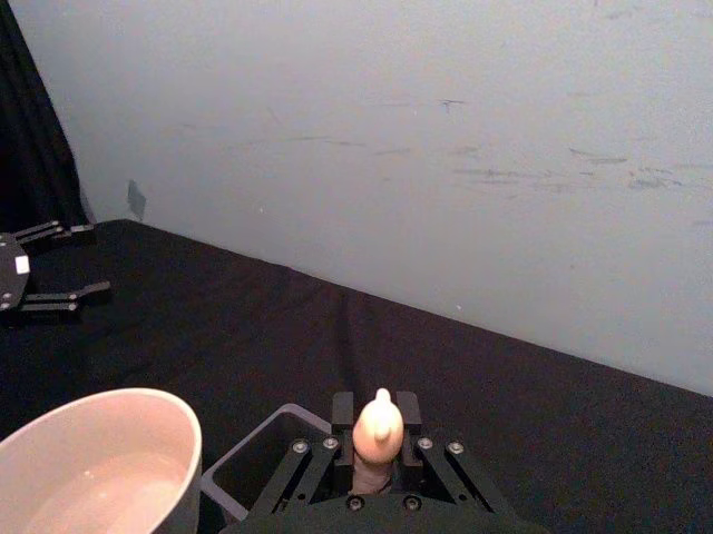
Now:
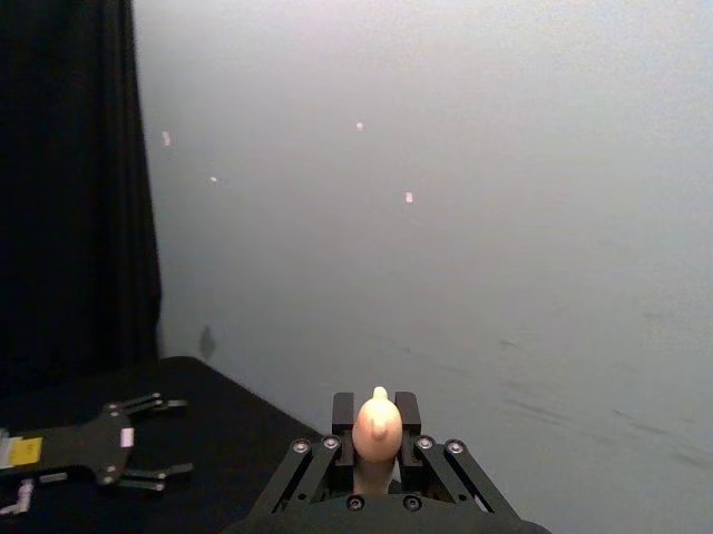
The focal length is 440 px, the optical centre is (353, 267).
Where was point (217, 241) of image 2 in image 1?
[114, 72]
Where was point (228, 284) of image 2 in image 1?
[139, 122]
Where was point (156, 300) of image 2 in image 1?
[69, 165]
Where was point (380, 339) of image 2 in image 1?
[313, 139]
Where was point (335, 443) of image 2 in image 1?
on the gripper
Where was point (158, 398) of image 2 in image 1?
[58, 226]
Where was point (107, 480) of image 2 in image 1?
[4, 306]
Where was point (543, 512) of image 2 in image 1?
[499, 282]
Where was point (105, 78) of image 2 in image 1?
out of view
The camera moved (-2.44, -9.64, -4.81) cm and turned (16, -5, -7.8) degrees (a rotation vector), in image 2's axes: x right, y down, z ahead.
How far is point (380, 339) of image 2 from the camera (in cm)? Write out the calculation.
Match in image 1: (313, 139)
Lens distortion: small
Without the rotation = (313, 139) rotated by (-16, 5, 7.8) degrees = (361, 264)
Disparity in y = 264 - 339 = -75 px
Pixels from centre = 264 - 267 = -3 px
Depth = (focal length * move down - pixels from centre * move ahead) / disparity = (440 * (-9.64) - (-3) * (-4.81)) / (-75) = (-4241.6 - 14.43) / (-75) = -4256.03 / (-75) = 56.7 cm
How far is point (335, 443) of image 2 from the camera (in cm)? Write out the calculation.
Match in image 1: it moves with the camera, so can't triangulate
Depth: about 13.4 cm
